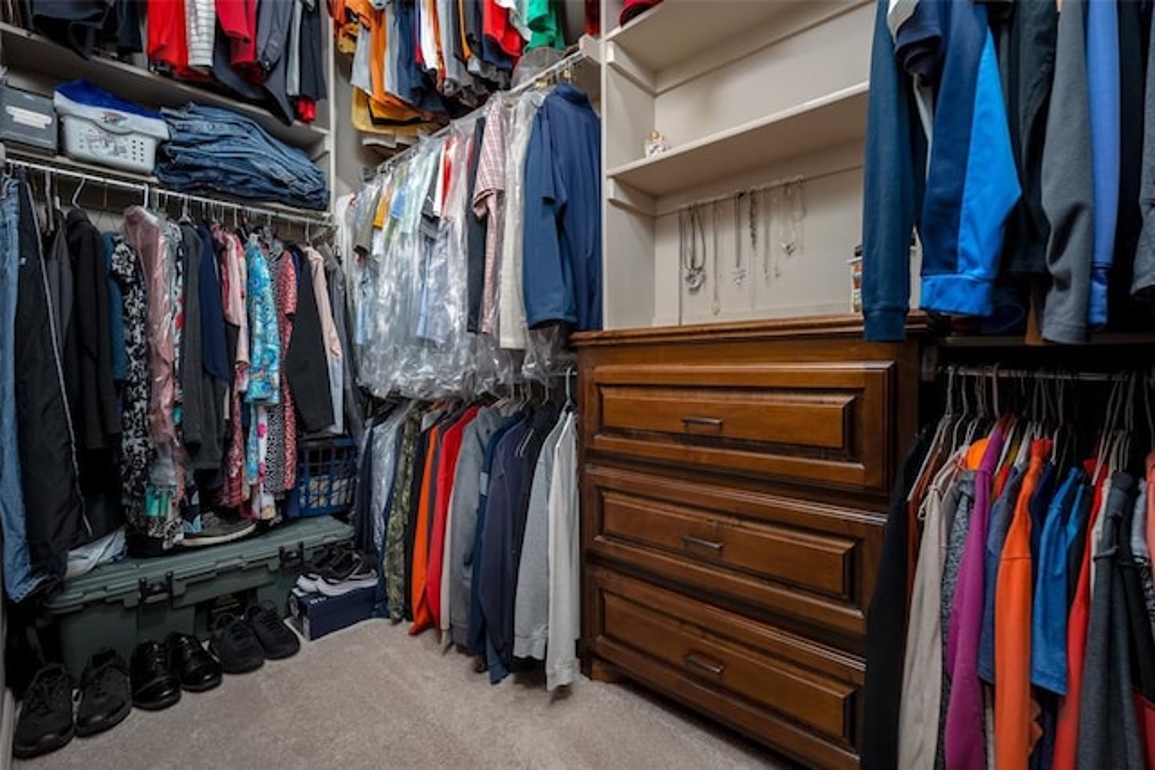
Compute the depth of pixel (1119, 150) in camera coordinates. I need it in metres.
0.91 m

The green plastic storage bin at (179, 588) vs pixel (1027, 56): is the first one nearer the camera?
no

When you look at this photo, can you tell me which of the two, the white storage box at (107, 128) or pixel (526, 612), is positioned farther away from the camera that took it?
the white storage box at (107, 128)

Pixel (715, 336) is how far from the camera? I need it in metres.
1.40 m

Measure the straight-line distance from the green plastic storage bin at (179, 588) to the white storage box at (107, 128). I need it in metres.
1.42 m

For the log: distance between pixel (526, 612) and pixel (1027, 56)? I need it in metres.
1.55 m

